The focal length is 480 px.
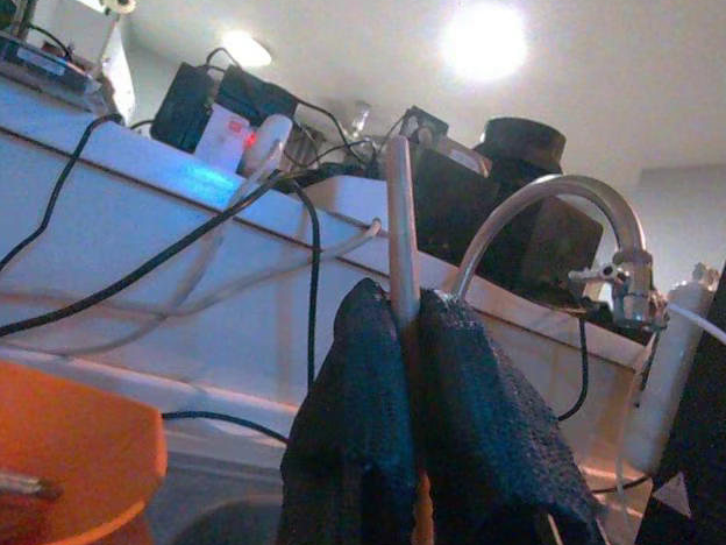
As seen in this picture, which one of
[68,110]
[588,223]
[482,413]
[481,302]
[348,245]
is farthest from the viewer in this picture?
[588,223]

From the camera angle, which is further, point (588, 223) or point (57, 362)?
point (588, 223)

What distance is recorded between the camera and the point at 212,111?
0.465 metres

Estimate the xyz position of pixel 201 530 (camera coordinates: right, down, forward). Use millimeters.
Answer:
(-115, 185, 331)

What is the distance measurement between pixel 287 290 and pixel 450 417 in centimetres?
41.3

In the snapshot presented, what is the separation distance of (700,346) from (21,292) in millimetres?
694

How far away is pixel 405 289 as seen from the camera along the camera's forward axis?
0.093 m

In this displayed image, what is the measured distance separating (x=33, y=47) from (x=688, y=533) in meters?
0.731

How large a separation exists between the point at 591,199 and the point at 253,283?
1.024 feet

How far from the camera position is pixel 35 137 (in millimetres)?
358

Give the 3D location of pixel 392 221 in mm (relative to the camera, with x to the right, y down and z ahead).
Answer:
(7, -11, 106)

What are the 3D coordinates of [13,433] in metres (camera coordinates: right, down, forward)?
(-0.209, 0.096, 0.277)

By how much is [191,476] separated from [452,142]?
0.499 m

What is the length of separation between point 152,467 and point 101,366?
0.671 feet

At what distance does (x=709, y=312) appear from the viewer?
21.47 inches

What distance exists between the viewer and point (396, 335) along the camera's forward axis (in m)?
0.080

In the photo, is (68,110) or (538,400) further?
(68,110)

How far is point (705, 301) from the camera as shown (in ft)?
1.833

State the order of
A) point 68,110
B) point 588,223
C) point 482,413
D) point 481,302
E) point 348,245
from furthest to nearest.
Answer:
point 588,223
point 481,302
point 348,245
point 68,110
point 482,413

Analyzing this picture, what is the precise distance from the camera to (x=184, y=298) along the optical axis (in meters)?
0.429

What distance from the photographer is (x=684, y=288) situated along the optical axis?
592mm

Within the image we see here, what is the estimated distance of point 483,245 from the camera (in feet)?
1.536
